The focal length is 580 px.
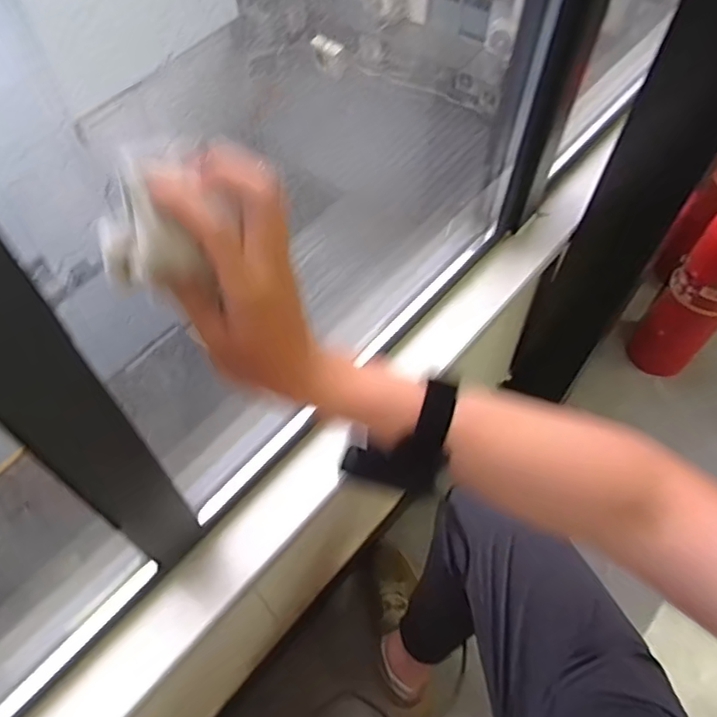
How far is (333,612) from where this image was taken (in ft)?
4.07

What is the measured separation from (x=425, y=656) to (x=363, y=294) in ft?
1.94

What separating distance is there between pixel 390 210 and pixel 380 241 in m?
0.06

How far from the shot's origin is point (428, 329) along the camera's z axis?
1.04 m

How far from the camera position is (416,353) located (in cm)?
105.9

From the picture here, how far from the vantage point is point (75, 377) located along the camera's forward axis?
36.1cm

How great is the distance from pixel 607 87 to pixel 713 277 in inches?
17.12

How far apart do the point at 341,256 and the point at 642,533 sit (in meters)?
0.74

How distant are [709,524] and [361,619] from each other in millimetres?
965

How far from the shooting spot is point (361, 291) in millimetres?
1044

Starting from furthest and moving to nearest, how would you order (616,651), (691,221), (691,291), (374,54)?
(691,221) → (691,291) → (374,54) → (616,651)

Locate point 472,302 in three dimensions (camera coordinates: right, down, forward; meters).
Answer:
(0.190, -0.096, 1.022)

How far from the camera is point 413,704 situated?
3.067 ft

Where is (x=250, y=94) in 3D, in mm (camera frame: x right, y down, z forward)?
(-174, -419, 914)

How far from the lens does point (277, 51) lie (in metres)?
0.86

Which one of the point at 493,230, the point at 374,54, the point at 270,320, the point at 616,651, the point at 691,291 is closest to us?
the point at 270,320

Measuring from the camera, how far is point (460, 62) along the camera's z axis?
77.2 cm

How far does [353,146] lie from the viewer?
927mm

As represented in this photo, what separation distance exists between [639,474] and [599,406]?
3.748 feet

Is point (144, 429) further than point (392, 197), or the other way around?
point (392, 197)

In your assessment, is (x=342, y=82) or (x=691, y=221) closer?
(x=342, y=82)

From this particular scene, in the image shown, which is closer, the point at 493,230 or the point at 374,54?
the point at 374,54

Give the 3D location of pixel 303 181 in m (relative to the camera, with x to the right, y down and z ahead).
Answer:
(-0.096, -0.299, 0.981)
